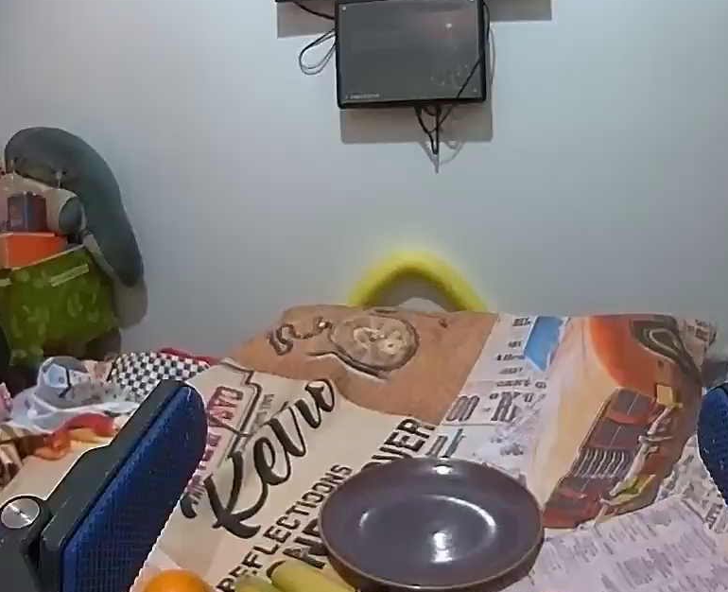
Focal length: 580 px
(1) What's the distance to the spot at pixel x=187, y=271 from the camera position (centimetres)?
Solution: 180.9 cm
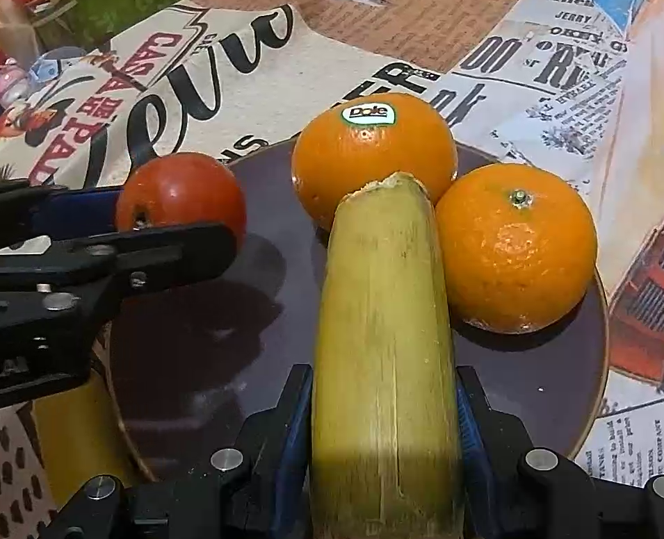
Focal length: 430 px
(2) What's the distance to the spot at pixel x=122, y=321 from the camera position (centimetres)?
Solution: 16.1 cm
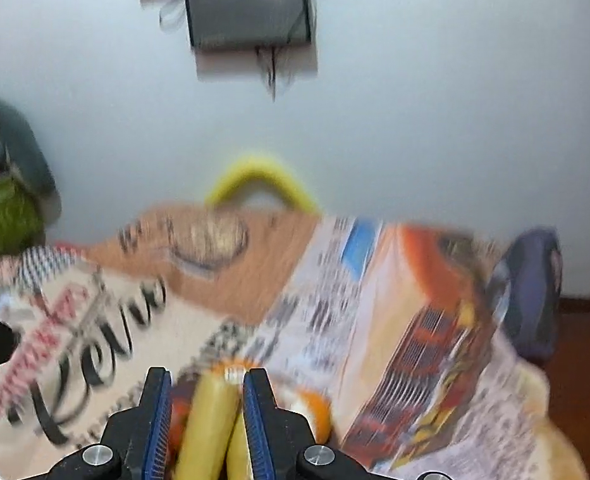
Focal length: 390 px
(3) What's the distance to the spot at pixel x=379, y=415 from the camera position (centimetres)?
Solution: 35.4 cm
